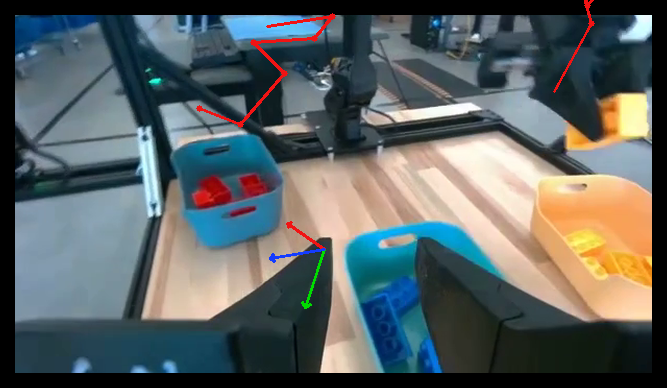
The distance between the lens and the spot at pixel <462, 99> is 338.1 cm.
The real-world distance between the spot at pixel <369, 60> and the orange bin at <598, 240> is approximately 45.2 cm.
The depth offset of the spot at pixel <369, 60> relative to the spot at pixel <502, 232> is 10.6 cm.
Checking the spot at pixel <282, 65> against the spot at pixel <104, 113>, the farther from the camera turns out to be the spot at pixel <104, 113>.
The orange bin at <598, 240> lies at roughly 43.2 cm from the camera.
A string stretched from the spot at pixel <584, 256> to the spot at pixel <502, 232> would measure 10.5 cm.
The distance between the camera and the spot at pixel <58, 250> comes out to 172.8 cm.
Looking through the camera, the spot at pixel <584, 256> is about 42.9 cm away.
